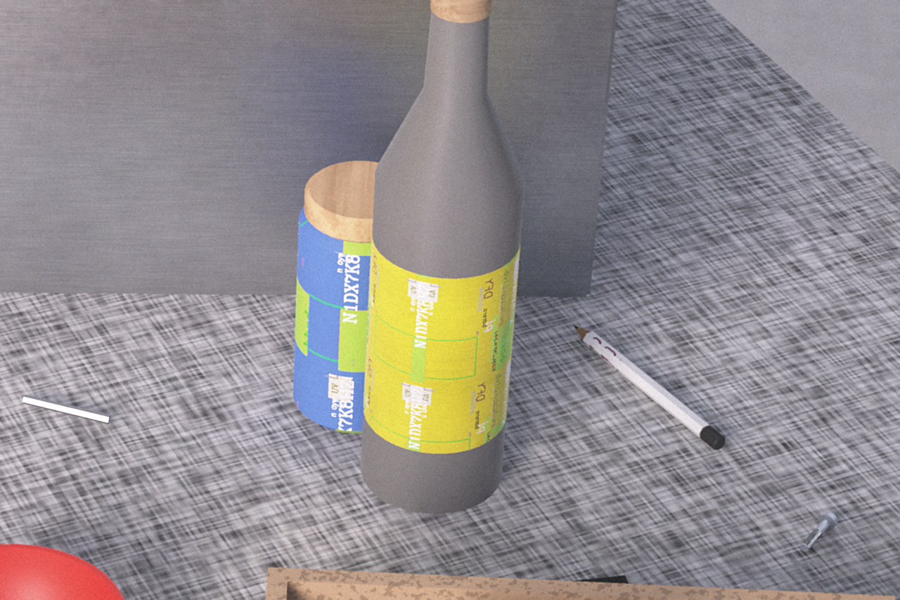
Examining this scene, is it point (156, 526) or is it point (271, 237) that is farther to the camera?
point (271, 237)

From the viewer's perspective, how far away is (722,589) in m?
1.52

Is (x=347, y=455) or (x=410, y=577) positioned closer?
(x=410, y=577)

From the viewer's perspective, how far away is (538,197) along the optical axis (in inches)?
71.47

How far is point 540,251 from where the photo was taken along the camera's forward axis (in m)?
1.84

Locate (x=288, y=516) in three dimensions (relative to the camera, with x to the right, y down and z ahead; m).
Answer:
(-0.085, 0.114, 1.672)

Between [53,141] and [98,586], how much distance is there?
0.32 meters

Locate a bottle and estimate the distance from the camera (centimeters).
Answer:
(443, 282), 159.7 centimeters

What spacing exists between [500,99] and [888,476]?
11.79 inches

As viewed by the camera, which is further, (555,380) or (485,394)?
(555,380)

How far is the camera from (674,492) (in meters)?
1.71

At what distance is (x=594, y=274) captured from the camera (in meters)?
1.88

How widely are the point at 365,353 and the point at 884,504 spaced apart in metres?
0.29

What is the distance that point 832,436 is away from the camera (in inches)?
69.17

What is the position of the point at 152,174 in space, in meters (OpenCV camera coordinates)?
(-0.167, -0.071, 1.790)

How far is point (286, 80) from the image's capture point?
1761mm

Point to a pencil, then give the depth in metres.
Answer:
(652, 389), 1.771 metres

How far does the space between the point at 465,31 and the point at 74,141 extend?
319 millimetres

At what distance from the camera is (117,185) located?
179.2cm
